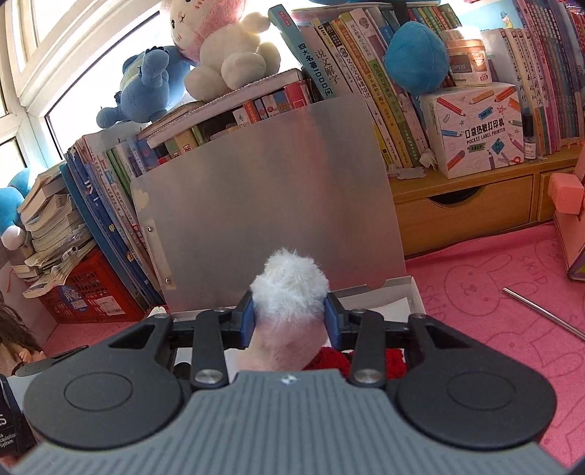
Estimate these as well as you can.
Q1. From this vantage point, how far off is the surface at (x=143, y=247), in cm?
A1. 36.3 cm

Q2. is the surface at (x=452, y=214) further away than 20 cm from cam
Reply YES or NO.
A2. YES

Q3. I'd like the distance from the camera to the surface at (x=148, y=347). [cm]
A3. 6.4 cm

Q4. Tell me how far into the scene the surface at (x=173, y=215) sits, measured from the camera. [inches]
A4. 12.5 in

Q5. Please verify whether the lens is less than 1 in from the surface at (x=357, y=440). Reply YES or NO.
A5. NO

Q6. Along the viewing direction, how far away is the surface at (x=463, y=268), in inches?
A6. 10.5 in

